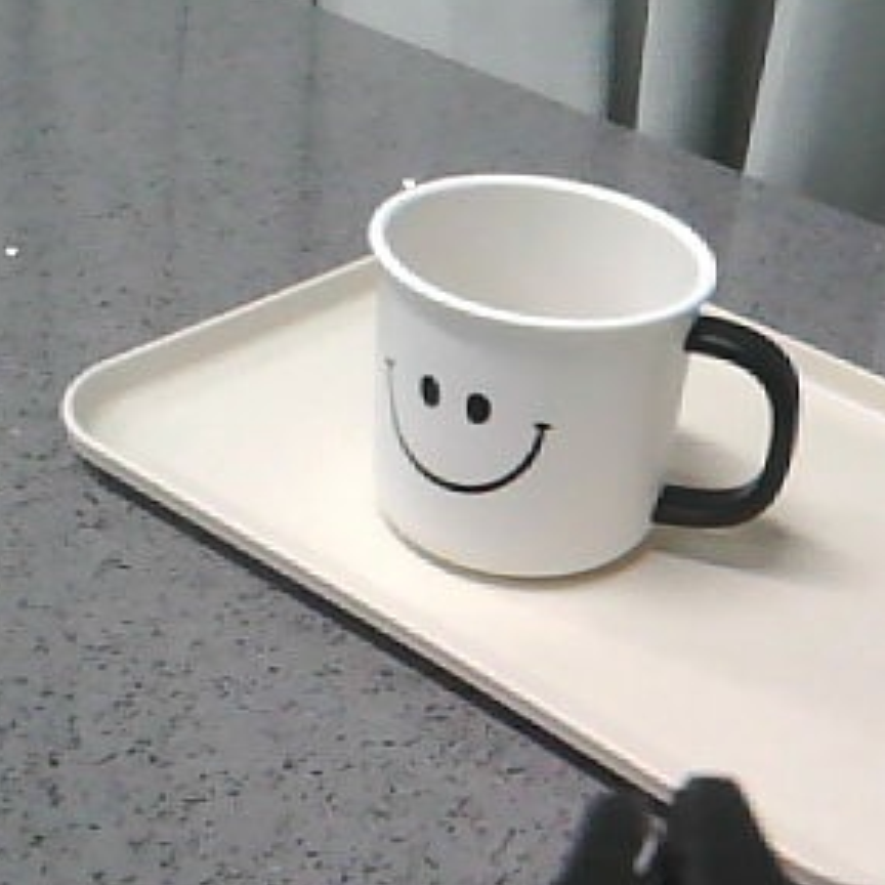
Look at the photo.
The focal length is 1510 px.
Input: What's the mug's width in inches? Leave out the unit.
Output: 4.4
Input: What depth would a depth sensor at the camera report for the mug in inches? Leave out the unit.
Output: 15.9
